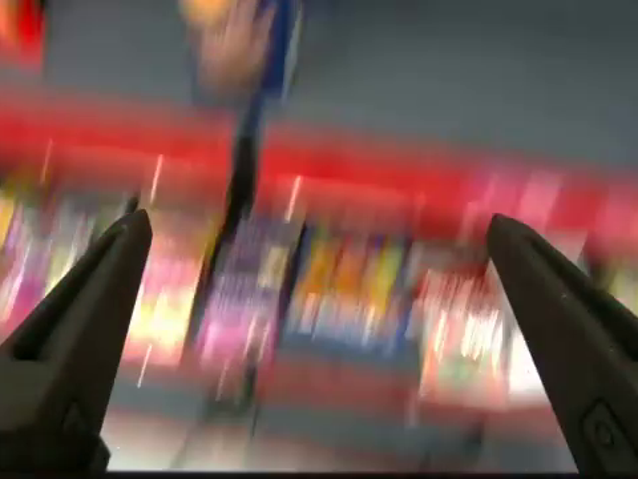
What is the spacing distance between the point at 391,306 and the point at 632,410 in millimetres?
569

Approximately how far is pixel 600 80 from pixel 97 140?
0.35 m

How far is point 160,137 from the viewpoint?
264 mm

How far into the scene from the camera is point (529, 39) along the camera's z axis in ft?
1.16

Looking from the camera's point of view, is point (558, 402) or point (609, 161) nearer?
point (558, 402)

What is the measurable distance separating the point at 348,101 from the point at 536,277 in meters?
0.20

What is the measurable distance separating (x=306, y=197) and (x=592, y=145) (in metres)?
0.18

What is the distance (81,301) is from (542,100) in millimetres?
316

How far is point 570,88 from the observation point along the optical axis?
1.043ft

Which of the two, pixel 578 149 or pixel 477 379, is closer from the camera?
pixel 578 149

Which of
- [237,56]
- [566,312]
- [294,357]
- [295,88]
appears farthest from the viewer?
[294,357]

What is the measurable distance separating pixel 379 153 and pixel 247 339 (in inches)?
16.51

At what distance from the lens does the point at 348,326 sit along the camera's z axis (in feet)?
2.05

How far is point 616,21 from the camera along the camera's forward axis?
383 mm

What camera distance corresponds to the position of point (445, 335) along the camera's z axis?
0.63 metres

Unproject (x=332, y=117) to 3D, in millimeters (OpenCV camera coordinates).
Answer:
(8, -75, 271)

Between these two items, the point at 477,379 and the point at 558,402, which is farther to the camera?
the point at 477,379

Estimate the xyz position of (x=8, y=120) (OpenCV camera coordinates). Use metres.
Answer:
(-0.199, -0.076, 0.264)

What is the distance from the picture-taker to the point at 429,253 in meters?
0.68

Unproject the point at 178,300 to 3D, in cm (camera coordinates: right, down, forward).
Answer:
(-20.7, 8.9, 62.6)

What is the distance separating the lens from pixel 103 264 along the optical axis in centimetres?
9.7

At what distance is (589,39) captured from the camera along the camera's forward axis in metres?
0.36

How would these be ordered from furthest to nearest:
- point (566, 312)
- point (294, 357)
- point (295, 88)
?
point (294, 357) → point (295, 88) → point (566, 312)
